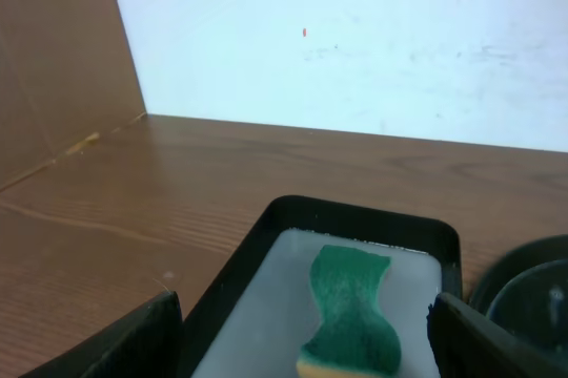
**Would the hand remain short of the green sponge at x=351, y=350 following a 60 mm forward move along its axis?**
Yes.

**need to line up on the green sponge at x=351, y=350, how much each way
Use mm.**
31 mm to the right and 127 mm down.

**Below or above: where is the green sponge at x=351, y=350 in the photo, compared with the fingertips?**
Below.

